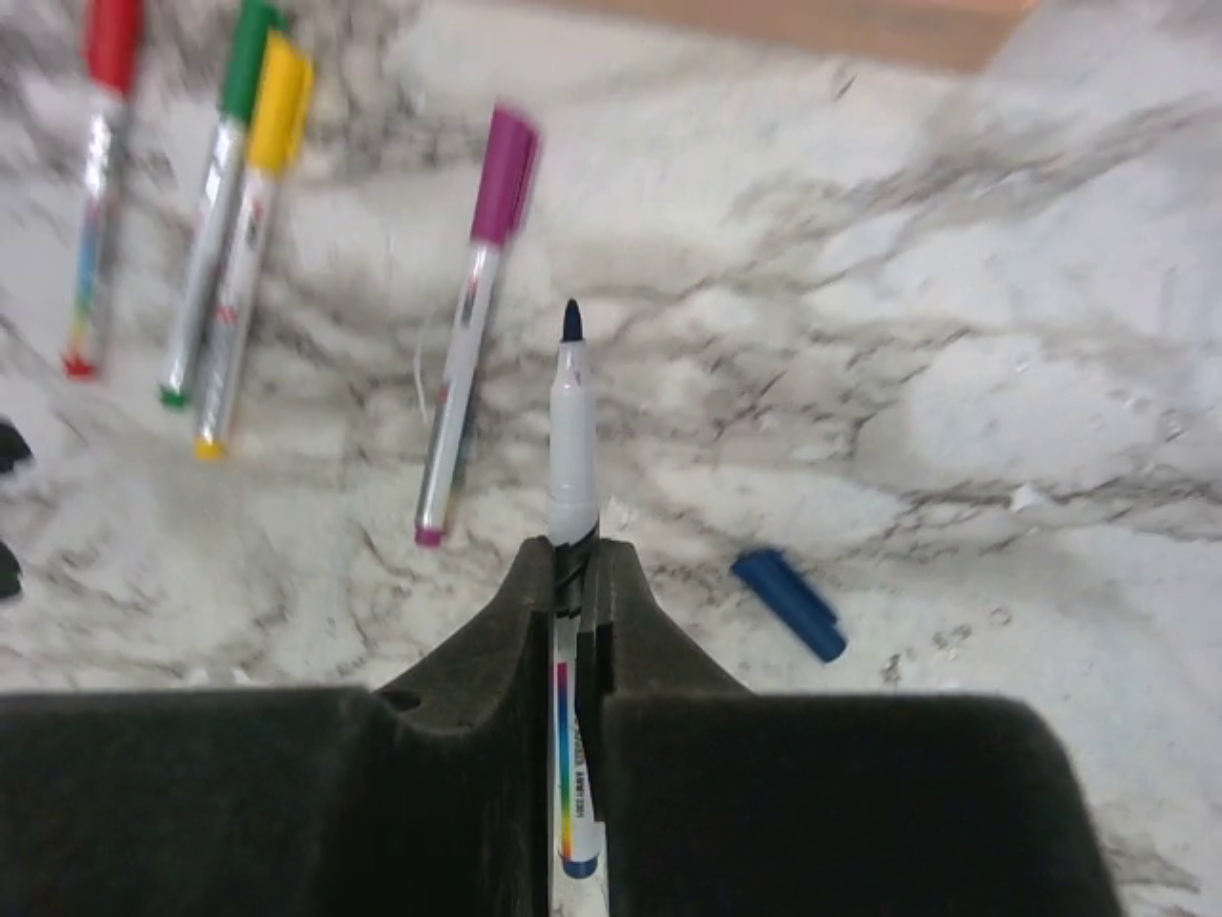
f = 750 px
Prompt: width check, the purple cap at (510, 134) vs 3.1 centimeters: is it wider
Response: no

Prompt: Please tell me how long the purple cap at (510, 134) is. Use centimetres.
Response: 3.9

